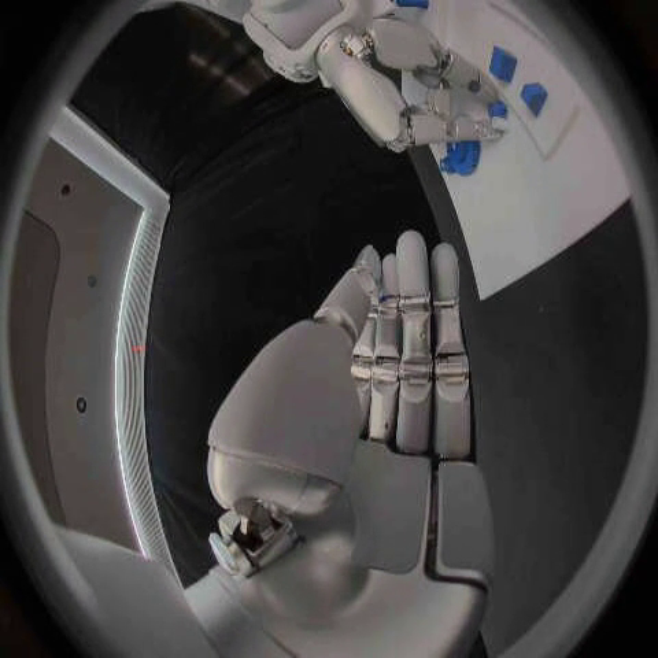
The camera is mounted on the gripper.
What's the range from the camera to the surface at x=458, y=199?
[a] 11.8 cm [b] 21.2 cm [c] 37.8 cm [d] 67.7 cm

b

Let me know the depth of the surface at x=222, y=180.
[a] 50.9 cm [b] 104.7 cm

b

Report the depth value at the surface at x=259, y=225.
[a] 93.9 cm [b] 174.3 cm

a

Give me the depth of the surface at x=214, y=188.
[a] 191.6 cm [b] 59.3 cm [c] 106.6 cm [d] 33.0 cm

c

